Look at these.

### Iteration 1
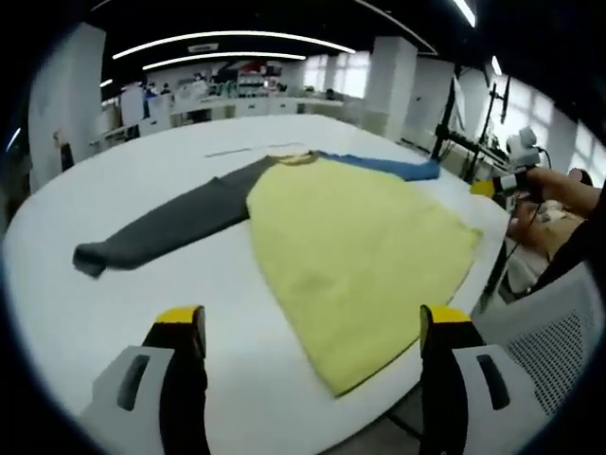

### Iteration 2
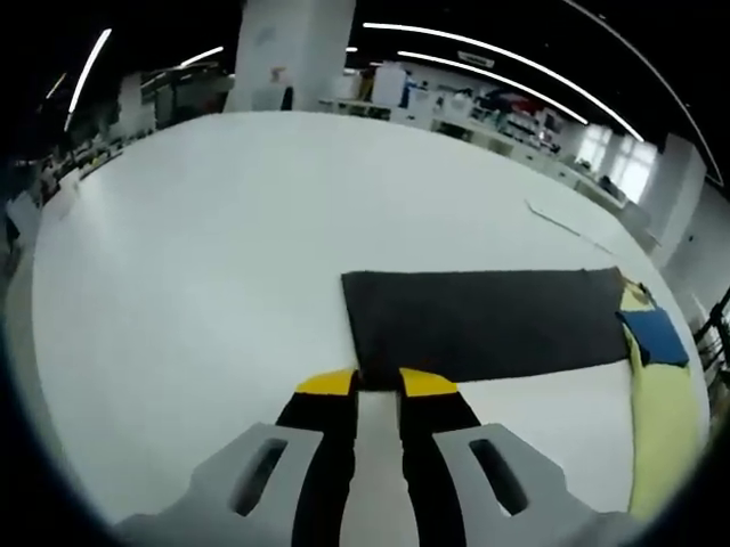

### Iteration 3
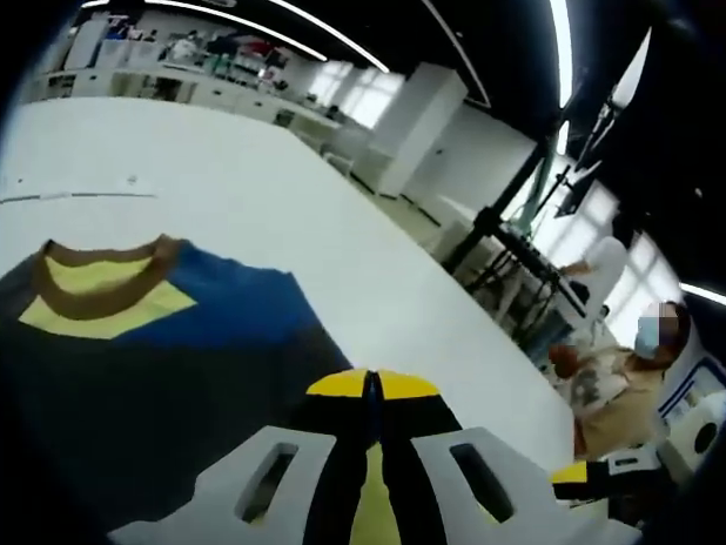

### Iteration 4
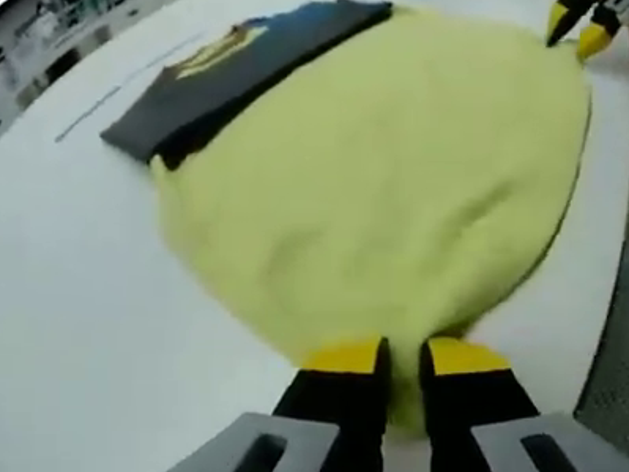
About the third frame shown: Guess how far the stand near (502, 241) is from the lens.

Approx. 55.3 cm

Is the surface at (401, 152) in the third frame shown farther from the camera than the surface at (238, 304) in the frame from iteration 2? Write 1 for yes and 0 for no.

1

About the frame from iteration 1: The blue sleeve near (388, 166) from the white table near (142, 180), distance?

Approx. 61.7 cm

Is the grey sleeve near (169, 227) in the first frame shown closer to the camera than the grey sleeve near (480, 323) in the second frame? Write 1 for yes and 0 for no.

0

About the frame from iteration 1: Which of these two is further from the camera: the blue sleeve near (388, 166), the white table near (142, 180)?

The blue sleeve

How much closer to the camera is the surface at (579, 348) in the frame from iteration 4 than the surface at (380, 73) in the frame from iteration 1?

327.5 cm

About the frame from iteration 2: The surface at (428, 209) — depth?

Approx. 28.8 cm

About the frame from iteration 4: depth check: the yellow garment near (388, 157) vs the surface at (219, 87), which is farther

The surface at (219, 87)

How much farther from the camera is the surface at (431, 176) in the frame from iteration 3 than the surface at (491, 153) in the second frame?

369.3 cm

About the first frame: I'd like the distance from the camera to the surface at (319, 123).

Approx. 89.6 cm

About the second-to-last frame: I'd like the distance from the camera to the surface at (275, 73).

Approx. 363.3 cm

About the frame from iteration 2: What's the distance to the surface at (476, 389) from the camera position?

Approx. 12.4 cm

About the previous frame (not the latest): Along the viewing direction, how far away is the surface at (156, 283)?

Approx. 12.6 cm

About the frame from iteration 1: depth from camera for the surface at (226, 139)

Approx. 56.9 cm

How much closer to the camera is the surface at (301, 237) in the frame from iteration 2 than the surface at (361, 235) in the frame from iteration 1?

5.3 cm

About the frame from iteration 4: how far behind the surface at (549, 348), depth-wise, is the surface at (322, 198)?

Approx. 7.1 cm

